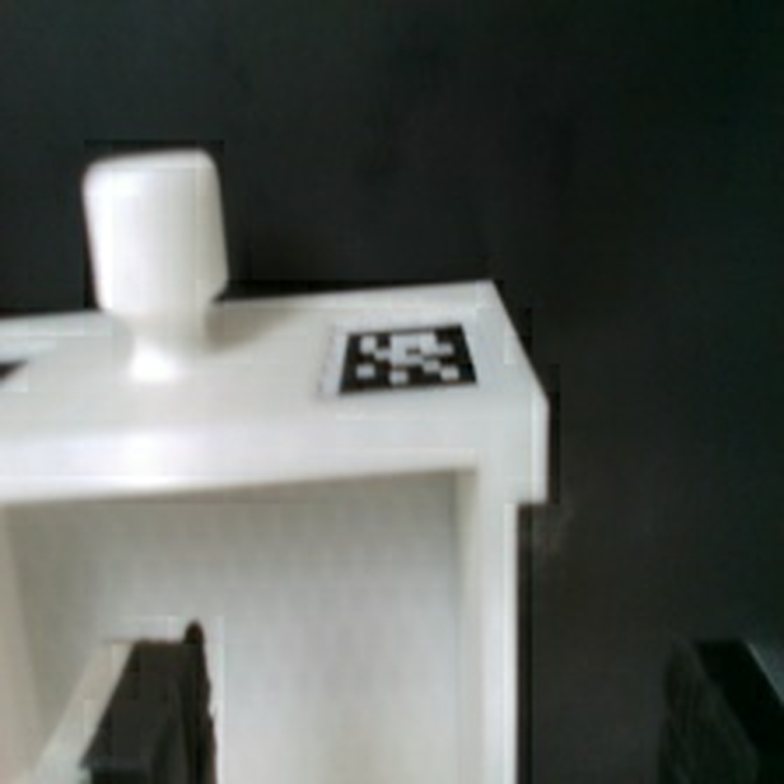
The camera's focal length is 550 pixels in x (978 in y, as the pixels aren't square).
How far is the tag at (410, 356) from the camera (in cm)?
8.6
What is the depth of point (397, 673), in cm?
12.7
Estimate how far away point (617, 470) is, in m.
0.120
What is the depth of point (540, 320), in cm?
11.4
